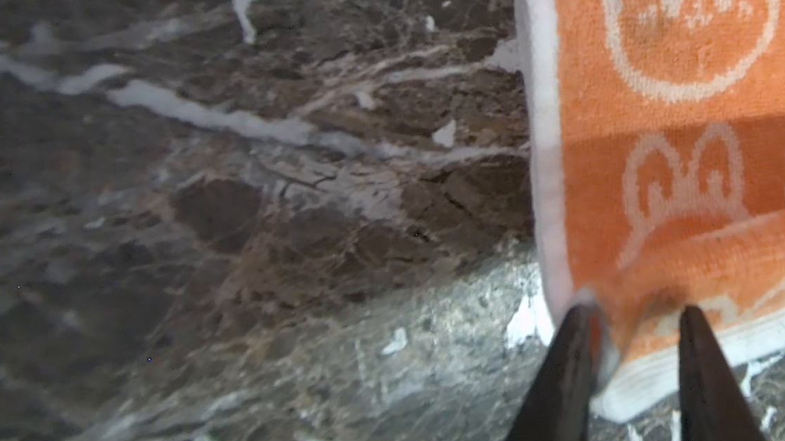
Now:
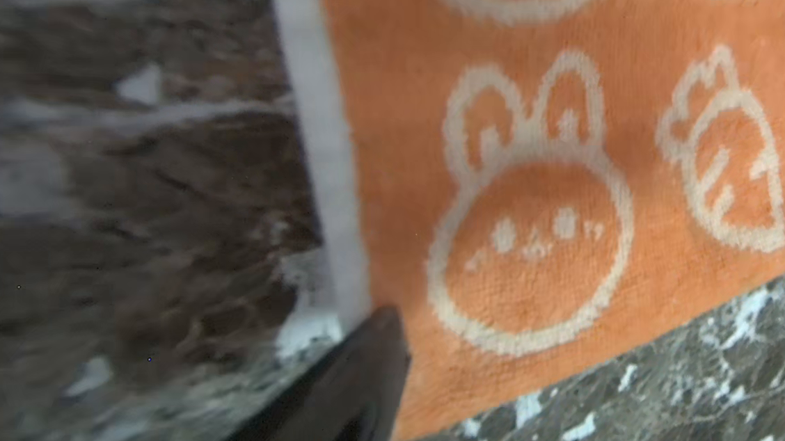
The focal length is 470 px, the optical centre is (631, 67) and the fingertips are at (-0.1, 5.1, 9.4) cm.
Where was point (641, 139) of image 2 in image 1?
[774, 195]
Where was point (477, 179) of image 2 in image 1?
[645, 223]
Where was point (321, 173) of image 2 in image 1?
[543, 207]
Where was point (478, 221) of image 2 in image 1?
[645, 258]
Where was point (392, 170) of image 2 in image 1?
[587, 209]
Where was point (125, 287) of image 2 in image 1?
[421, 277]
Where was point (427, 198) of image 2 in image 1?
[610, 234]
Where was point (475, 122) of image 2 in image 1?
[645, 177]
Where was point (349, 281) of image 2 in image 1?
[554, 291]
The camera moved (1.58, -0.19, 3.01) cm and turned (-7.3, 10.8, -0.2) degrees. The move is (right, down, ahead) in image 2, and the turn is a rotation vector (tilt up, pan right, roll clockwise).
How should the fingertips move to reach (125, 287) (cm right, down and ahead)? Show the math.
Same point in image 1: (421, 277)
Lens distortion: small
Corrected for the turn = (421, 277) rotated by (7.3, -10.8, 0.2) degrees = (317, 226)
Parallax in x = 317 - 125 = 192 px
Pixels from centre = 317 - 631 = -314 px
Depth = (focal length * move right - pixels from centre * move ahead) / parallax = (470 * 1.58 - (-314) * 3.01) / 192 = (742.6 - (-945.14)) / 192 = 1687.74 / 192 = 8.8 cm
Right of the camera ~ -9.5 cm
Down from the camera ~ 3.9 cm
Offset = (right, down, depth) - fingertips = (-9.5, 3.9, 8.8) - (-0.1, 5.1, 9.4) = (-9.4, -1.2, -0.6) cm
If I closed now, would that point be between the fingertips? no
